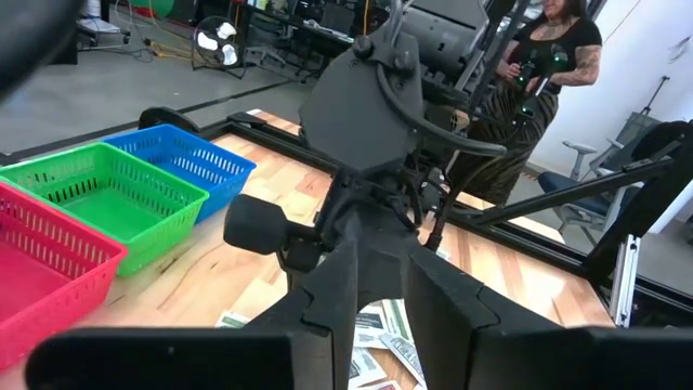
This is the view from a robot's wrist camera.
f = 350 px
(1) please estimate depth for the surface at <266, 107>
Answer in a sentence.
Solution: In this image, the depth of the surface at <266, 107> is roughly 337 cm.
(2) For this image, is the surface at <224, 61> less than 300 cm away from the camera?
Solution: no
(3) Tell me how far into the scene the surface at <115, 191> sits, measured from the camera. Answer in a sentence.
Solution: Relative to the camera, the surface at <115, 191> sits at a depth of 41 cm.
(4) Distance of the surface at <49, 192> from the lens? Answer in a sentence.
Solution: The range from the camera to the surface at <49, 192> is 35 cm.
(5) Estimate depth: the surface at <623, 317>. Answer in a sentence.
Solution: The scene depth at the surface at <623, 317> is 53 cm.
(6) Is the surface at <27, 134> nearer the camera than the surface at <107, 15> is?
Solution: yes
